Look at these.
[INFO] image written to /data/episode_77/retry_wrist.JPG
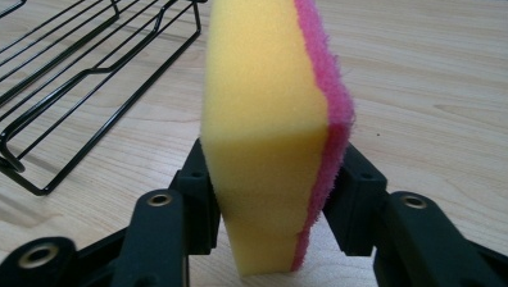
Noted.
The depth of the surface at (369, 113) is 20 centimetres.
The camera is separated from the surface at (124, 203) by 16 centimetres.
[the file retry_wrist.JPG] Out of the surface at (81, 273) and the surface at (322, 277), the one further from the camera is the surface at (322, 277).
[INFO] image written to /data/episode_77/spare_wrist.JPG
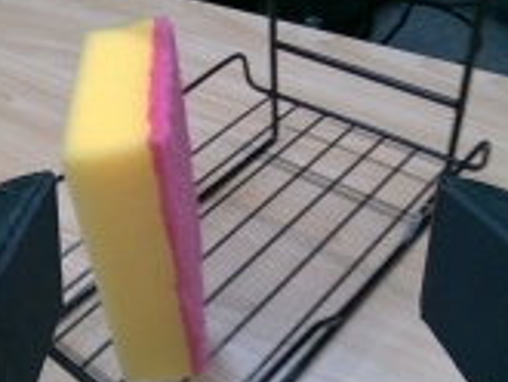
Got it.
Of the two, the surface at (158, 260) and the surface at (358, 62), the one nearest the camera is the surface at (158, 260).
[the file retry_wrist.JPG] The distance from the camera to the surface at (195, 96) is 22 centimetres.
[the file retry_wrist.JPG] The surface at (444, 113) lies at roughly 20 centimetres from the camera.
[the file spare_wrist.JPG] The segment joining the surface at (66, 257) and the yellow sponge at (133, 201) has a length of 18 centimetres.
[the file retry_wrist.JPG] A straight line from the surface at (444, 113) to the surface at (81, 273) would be 22 centimetres long.
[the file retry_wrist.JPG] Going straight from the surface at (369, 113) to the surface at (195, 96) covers 13 centimetres.
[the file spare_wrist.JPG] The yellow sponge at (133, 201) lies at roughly 18 centimetres from the camera.
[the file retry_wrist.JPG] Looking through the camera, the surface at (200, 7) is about 31 centimetres away.
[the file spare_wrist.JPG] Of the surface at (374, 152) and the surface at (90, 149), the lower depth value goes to the surface at (90, 149).
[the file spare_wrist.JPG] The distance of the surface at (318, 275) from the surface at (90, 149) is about 18 centimetres.
